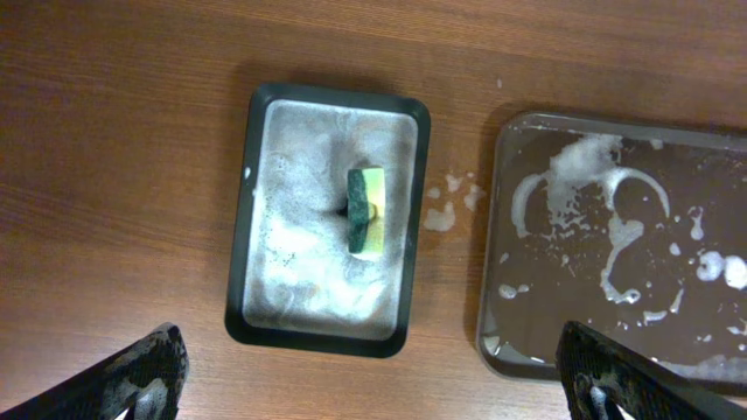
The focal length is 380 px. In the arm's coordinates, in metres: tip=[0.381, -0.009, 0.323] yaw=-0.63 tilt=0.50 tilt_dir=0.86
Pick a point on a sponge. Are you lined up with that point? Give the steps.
Sponge: pixel (367, 197)
Going straight down, the gripper lands at: (361, 255)
Error right in the image ≈ 0.006 m
Error up in the image ≈ 0.059 m
Image right, in the arm's axes = (cos(yaw), sin(yaw)) = (cos(-0.63), sin(-0.63)) = (0.808, -0.589)
Image up, in the arm's axes = (-sin(yaw), cos(yaw)) = (0.589, 0.808)
Move = error right × image right + error up × image up = 0.006 × (0.808, -0.589) + 0.059 × (0.589, 0.808) = (0.040, 0.044) m
Target = tip + move = (0.381, -0.009) + (0.040, 0.044) = (0.421, 0.035) m
Distance to move = √(0.040² + 0.044²) = 0.059 m
Lined up (within 0.02 m)? 0.059 ≥ 0.02, so no
